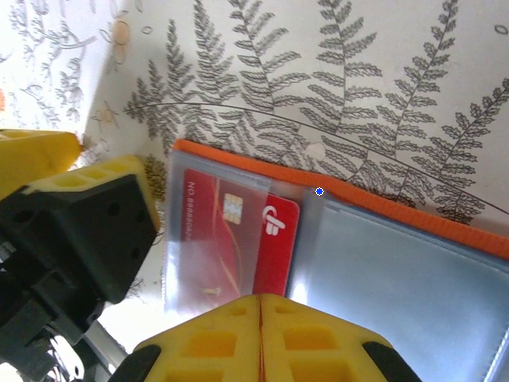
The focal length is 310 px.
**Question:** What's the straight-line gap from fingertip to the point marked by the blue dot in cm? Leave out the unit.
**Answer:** 4.4

